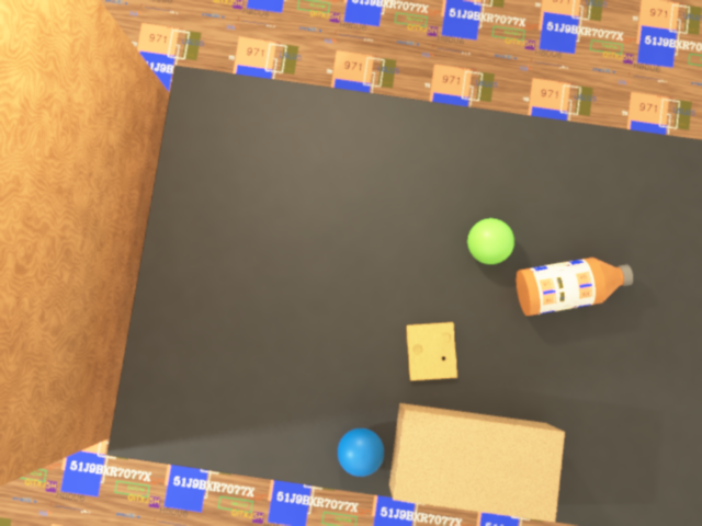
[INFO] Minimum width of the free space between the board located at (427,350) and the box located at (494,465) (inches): 1.4 inches
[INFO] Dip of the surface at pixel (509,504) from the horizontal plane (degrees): 0 deg
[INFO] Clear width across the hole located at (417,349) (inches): 0.6 inches
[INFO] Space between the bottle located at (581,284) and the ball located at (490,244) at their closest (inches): 1.0 inches
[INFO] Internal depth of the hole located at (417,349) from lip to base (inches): 0.3 inches
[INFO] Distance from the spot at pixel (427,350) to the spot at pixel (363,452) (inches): 7.0 inches
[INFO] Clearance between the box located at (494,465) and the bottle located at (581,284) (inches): 6.0 inches
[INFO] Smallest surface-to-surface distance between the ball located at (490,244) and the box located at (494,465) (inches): 8.7 inches
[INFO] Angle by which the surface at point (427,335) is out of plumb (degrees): 90 deg
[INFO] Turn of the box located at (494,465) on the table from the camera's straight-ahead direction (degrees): 83 deg
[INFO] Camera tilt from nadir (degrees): 6 deg
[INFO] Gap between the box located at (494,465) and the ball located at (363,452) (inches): 0.6 inches
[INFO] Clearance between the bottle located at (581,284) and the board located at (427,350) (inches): 4.1 inches
